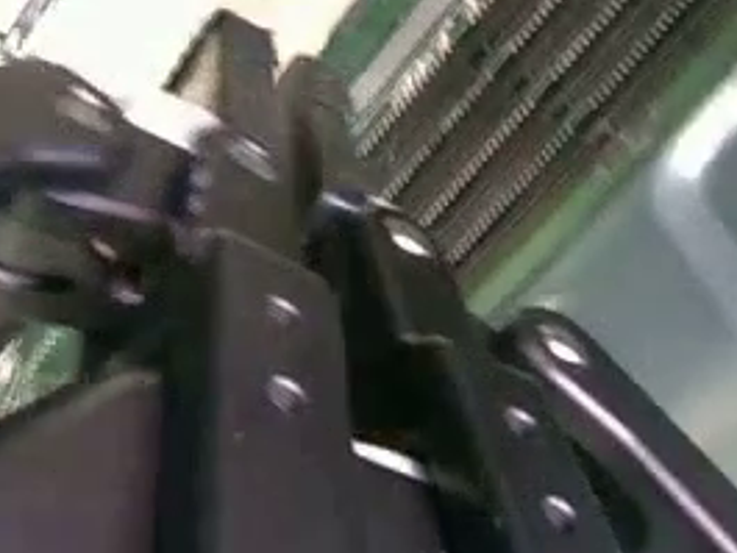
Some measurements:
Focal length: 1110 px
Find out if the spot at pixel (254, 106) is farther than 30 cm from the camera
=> No.
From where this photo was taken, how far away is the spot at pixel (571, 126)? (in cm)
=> Roughly 22.0 cm.
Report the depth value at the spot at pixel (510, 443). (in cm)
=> Roughly 10.0 cm.
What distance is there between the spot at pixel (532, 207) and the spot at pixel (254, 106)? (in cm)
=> Roughly 9.7 cm.
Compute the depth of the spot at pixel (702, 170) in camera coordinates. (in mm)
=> Roughly 222 mm.
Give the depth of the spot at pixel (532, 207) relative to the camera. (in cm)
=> Roughly 22.9 cm.
